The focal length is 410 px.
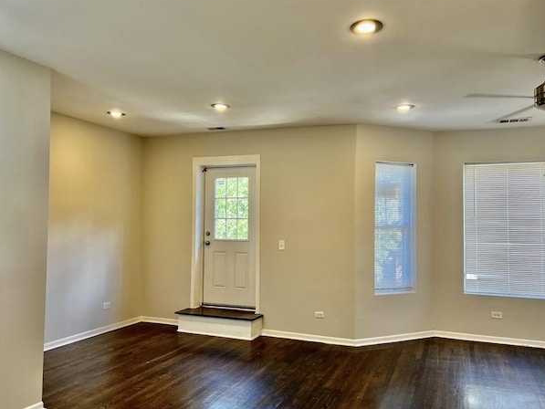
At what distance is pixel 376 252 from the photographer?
484 cm

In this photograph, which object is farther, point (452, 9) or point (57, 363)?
point (57, 363)

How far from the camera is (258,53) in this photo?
269cm

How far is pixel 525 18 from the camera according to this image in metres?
2.15

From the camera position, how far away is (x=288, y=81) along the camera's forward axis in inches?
128

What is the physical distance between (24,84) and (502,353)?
5.07 m

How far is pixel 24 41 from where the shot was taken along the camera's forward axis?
8.40ft

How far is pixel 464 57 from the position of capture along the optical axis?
2.69 meters

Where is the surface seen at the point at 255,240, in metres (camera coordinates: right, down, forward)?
(-0.22, 0.46, 5.28)

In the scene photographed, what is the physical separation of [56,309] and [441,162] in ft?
15.6

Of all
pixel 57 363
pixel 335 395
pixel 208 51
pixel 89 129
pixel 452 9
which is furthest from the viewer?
pixel 89 129

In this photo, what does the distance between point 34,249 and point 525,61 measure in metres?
3.63

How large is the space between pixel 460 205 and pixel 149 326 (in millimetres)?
4228

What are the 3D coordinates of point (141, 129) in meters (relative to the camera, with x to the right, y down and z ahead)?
(-1.66, -0.95, 5.21)

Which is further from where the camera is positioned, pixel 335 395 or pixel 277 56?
pixel 335 395

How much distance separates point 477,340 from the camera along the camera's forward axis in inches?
191

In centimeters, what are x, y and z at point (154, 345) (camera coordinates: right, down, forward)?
(-131, 157, 460)

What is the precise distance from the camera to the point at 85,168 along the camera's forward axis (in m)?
4.81

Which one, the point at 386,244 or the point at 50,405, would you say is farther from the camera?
the point at 386,244

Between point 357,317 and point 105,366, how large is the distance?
105 inches

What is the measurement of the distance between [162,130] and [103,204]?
1.18 m

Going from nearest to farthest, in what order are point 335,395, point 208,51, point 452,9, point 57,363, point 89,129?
point 452,9 → point 208,51 → point 335,395 → point 57,363 → point 89,129

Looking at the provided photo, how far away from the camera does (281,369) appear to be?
12.7ft
